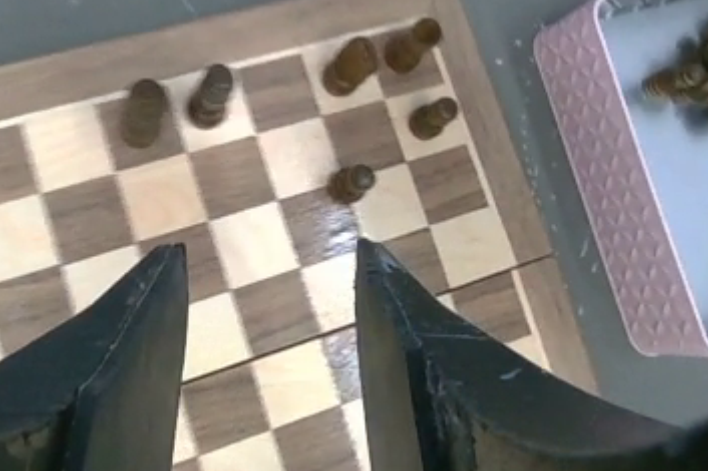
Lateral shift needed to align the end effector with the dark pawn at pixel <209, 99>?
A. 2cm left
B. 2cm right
A
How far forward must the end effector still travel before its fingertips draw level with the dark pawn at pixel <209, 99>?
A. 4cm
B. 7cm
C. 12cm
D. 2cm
C
